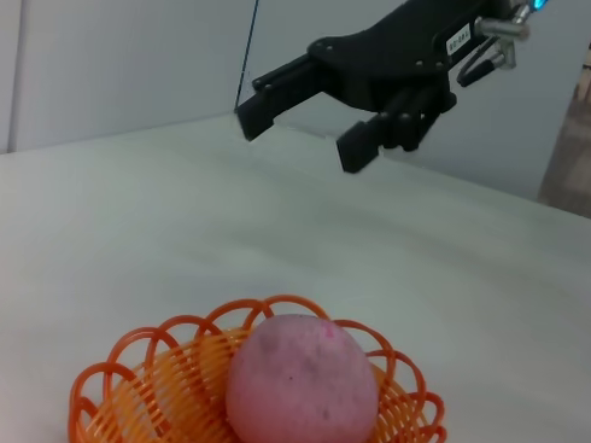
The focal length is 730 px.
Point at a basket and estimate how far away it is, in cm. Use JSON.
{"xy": [122, 412], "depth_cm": 28.3}
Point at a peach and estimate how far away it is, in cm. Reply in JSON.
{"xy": [303, 391], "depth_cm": 28.4}
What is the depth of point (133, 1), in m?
0.711
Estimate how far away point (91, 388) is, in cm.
33.7
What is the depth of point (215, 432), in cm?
30.8
